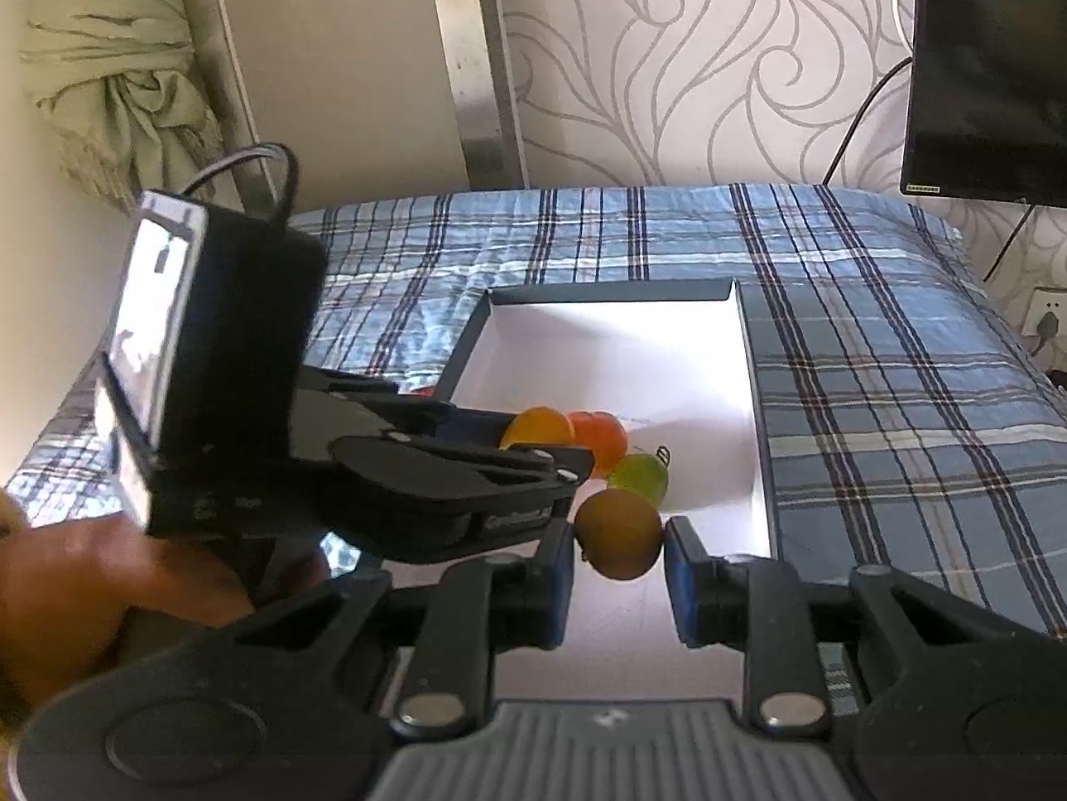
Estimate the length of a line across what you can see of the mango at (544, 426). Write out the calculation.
Physical span ~ 2.8 cm
Edge pixels: (506, 428), (569, 425)
Span in pixels = sqrt((569 - 506)**2 + (428 - 425)**2) = 63 px
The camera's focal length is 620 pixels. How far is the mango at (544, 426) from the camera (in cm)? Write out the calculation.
Depth = focal length * physical span / span in pixels = 620 * 2.8 / 63 = 27.6 cm
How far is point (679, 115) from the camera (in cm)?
67.7
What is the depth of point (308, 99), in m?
0.625
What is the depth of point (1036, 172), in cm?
58.3
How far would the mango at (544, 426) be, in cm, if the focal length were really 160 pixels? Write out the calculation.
Depth = focal length * physical span / span in pixels = 160 * 2.8 / 63 = 7.1 cm
